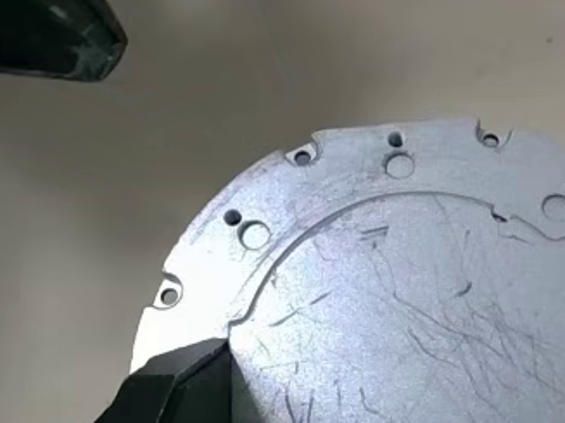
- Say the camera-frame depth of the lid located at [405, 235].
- around 102 millimeters
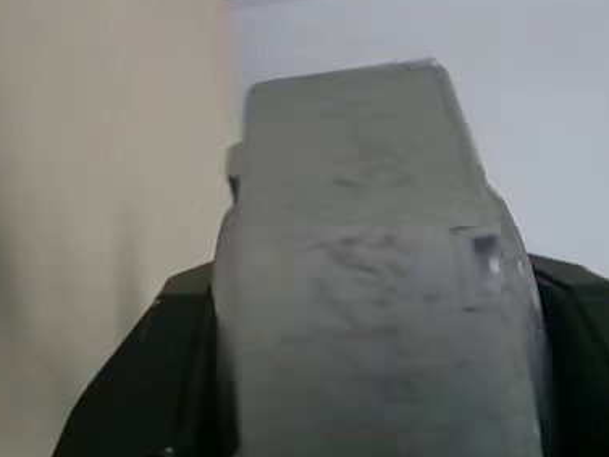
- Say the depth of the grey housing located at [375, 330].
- around 65 millimeters
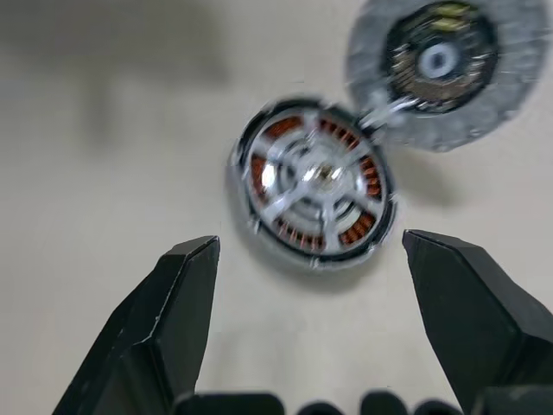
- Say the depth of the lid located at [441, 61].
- around 167 millimeters
